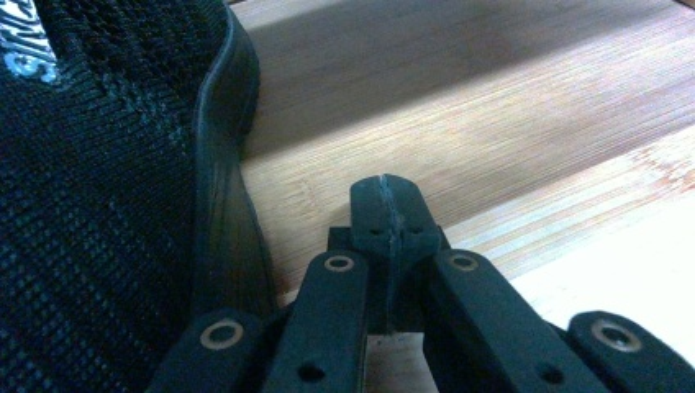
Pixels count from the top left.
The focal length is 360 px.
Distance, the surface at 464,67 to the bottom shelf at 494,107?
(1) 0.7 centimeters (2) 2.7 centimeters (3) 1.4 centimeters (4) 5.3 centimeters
(2) 2.7 centimeters
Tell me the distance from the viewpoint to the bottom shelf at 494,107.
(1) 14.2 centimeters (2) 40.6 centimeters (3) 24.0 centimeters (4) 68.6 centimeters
(1) 14.2 centimeters
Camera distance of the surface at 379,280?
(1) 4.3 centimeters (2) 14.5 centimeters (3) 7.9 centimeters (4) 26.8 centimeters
(3) 7.9 centimeters
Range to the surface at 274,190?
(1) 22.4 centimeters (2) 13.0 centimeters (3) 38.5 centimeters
(2) 13.0 centimeters
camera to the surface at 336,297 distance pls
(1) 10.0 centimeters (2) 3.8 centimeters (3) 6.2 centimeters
(3) 6.2 centimeters
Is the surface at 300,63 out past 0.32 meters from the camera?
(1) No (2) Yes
(1) No
